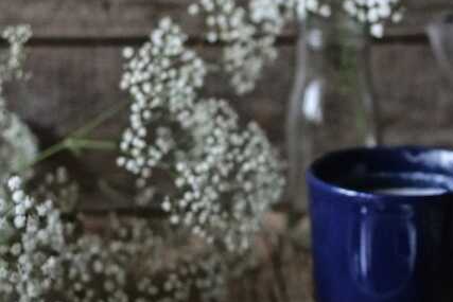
more remote of the blue ceramic mug and the clear glass bottle: the clear glass bottle
front-most of the surface at [441, 39], the surface at [329, 269]: the surface at [329, 269]
farthest of the surface at [417, 298] and the surface at [58, 72]: the surface at [58, 72]
the white flower cluster at [194, 144] distance to camera: 883 millimetres
the clear glass bottle at [329, 99] ↔ the white flower cluster at [194, 144] distance: 95 millimetres
3D distance between the surface at [329, 269] and the blue ceramic mug at [408, 246]: 46 millimetres
